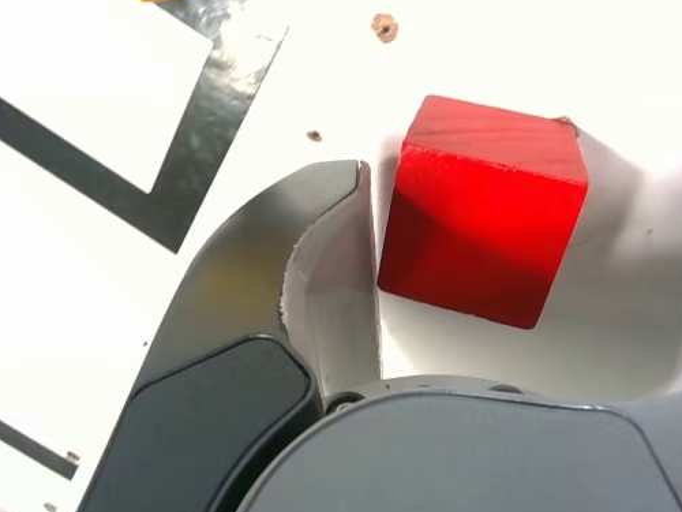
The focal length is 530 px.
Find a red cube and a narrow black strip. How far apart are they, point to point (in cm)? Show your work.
Red cube: at (493, 180), depth ≈ 10.9 cm
Narrow black strip: at (4, 433), depth ≈ 28.4 cm
Gap in the image plane ≈ 25.3 cm
Depth gap = 28.4 - 10.9 = 17.5 cm
Total distance = sqrt(gap in the image plane^2 + depth gap^2) = sqrt(25.3^2 + 17.5^2) = 30.8 cm
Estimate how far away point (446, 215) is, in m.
0.115
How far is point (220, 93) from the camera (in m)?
0.161
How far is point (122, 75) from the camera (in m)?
0.166
